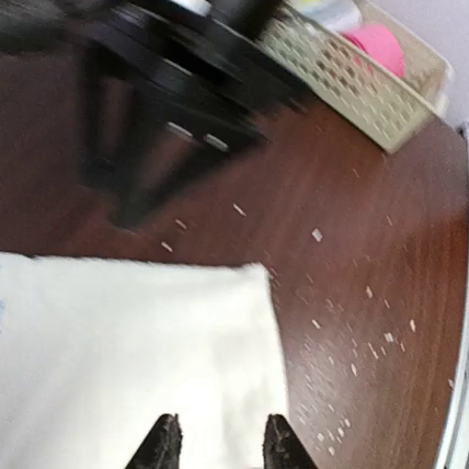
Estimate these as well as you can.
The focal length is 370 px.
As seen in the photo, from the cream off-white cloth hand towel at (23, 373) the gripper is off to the right.
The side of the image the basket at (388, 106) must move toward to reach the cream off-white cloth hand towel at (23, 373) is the left.
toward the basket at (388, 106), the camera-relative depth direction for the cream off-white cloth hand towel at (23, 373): farther
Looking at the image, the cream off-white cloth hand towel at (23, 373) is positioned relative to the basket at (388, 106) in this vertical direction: down.
